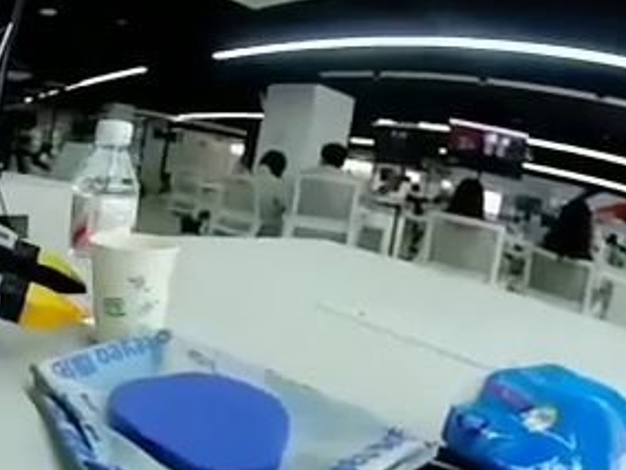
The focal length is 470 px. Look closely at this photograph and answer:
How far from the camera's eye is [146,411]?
0.720 feet

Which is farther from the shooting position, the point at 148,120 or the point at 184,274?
the point at 148,120

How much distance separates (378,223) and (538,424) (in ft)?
11.853

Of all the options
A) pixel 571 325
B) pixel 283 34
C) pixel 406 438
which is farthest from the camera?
pixel 283 34

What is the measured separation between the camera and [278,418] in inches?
9.46

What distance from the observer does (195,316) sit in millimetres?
458

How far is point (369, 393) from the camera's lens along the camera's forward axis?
13.41 inches

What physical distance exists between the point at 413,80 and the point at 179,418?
5430 millimetres

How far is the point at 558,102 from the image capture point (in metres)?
4.586

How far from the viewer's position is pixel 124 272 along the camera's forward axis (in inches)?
12.43

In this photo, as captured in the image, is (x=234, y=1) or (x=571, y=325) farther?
(x=234, y=1)

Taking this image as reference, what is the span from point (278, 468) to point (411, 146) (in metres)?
3.880

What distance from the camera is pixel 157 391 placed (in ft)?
0.801

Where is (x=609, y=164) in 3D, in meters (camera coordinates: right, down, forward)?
(3.266, -0.897, 4.418)

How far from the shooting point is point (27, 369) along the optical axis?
26.9 cm

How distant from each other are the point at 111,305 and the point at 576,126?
537.5 cm

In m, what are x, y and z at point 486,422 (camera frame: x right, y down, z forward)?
(0.103, 0.106, 0.246)

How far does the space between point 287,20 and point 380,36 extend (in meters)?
0.940

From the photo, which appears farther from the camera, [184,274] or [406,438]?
[184,274]

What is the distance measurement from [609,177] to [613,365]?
488.9cm

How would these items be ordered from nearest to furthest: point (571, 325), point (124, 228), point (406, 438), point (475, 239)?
point (406, 438) < point (124, 228) < point (571, 325) < point (475, 239)

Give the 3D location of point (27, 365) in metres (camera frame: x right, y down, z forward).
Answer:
(-0.199, 0.085, 0.274)

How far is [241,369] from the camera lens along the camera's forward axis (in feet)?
0.966
